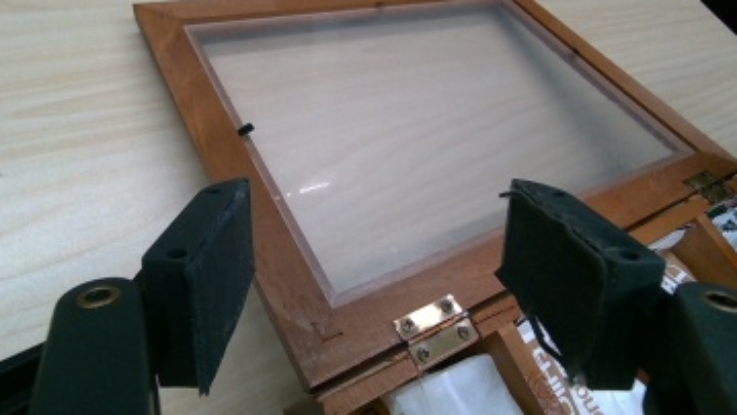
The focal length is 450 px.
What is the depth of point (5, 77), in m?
0.190
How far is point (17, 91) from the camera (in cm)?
18.9
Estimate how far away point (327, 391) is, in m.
0.121
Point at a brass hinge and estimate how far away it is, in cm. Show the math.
Pixel: (438, 331)
Endpoints: (423, 307), (449, 353)
Size in pixels = √((449 − 423)² + (353 − 307)²) = 53 px
Physical size ≈ 1.6 cm
Distance from the camera = focal length × physical size / size in pixels = 450 × 1.6 / 53 = 13.6 cm
